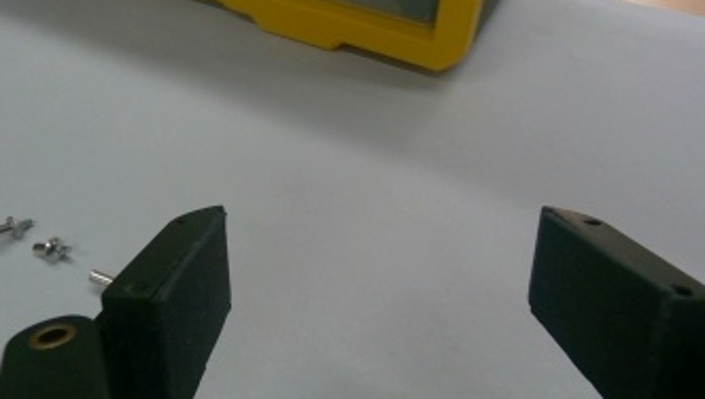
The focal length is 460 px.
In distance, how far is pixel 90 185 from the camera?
0.676 ft

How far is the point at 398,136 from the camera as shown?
0.232 meters

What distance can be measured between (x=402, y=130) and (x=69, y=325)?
0.190 meters

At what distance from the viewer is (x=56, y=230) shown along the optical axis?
19.0cm

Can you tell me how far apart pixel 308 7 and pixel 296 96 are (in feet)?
0.180

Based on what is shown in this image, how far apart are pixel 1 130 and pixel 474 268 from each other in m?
0.240

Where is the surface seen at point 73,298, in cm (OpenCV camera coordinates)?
(-10.6, 3.7, 16.9)

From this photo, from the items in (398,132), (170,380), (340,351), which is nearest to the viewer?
(170,380)

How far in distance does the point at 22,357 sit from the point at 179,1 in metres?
0.309

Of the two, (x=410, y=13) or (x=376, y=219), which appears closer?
(x=376, y=219)

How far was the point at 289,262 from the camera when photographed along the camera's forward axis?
0.600ft

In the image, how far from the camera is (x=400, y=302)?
0.567ft

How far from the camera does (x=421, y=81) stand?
262mm

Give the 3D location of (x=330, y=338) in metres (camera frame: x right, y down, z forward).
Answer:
(-0.008, 0.050, 0.163)

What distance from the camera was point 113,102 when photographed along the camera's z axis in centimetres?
24.4

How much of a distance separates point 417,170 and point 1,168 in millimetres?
196

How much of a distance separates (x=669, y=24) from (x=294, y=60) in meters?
0.246

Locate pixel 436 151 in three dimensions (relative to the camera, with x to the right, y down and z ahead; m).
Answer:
(0.040, -0.023, 0.226)

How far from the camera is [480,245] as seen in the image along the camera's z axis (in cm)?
19.1

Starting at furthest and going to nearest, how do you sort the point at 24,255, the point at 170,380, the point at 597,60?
the point at 597,60, the point at 24,255, the point at 170,380

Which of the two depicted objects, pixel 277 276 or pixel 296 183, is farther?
pixel 296 183

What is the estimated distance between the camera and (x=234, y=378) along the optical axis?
5.97 inches

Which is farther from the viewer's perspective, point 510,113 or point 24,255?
point 510,113
